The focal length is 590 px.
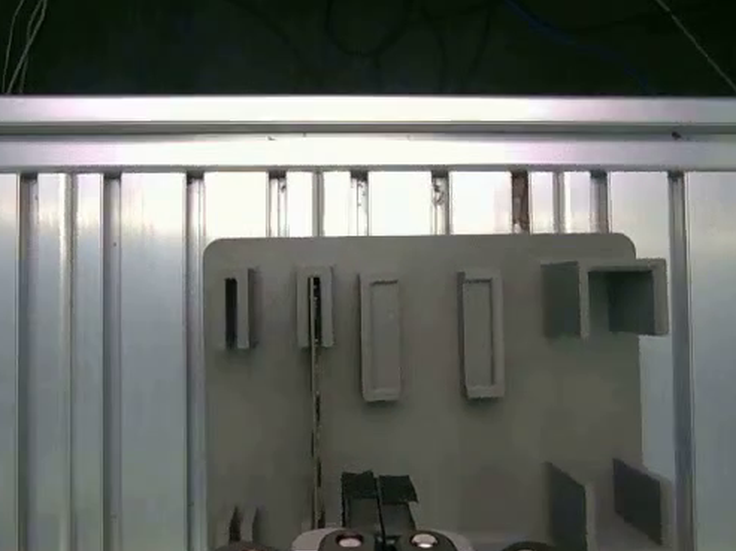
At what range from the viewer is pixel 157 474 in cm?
27.6

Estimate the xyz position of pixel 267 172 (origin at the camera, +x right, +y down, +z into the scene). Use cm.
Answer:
(-4.9, -5.0, 28.7)

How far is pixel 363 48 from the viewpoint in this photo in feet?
3.69

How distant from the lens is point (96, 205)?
0.28 m

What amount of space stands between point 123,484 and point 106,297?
0.09 metres

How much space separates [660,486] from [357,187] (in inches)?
7.36

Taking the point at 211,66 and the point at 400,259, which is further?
the point at 211,66

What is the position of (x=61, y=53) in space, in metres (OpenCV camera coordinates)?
(-0.581, -0.423, 1.079)

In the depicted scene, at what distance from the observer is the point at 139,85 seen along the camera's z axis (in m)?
1.09

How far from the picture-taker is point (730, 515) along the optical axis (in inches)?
11.82

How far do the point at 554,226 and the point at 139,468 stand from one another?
233mm

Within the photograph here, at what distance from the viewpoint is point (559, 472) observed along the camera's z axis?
0.27m

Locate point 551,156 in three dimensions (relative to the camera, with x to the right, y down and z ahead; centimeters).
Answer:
(9.1, -5.9, 29.8)

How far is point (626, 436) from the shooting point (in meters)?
0.29

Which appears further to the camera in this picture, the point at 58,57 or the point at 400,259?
the point at 58,57

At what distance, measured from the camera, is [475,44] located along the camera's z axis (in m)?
1.15

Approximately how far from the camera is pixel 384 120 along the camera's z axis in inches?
11.40

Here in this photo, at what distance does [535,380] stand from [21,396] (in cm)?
24.5

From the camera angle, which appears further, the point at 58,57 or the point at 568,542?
the point at 58,57

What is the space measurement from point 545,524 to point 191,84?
103.0 centimetres

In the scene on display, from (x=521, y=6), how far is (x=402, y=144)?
1021mm

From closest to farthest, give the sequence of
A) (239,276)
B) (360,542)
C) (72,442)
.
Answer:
(360,542)
(239,276)
(72,442)

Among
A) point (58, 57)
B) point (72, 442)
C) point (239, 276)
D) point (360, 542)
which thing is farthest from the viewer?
point (58, 57)
